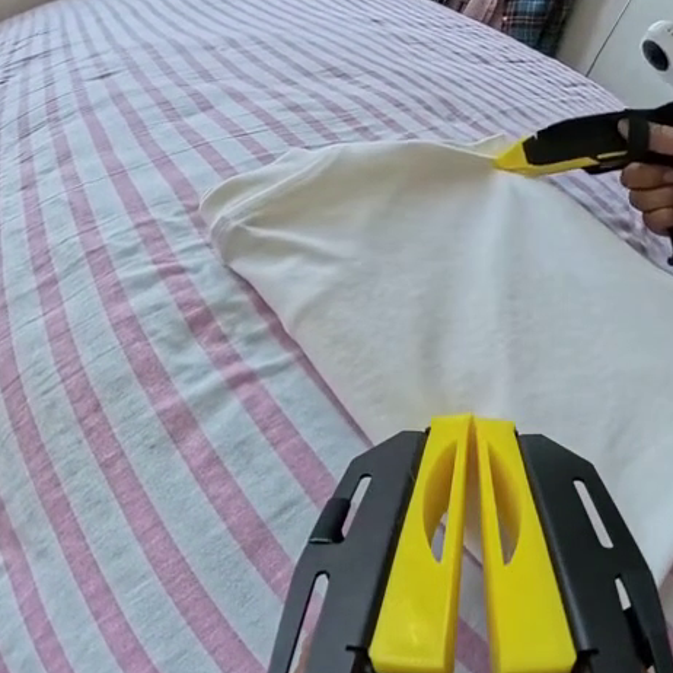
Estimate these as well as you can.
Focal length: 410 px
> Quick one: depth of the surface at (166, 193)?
38.2 centimeters
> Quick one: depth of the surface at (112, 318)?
28.8 centimeters
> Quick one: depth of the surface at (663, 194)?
28.7 centimeters
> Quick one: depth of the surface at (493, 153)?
42.6 centimeters
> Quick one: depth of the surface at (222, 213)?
31.6 centimeters
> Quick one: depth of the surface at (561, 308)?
30.4 centimeters
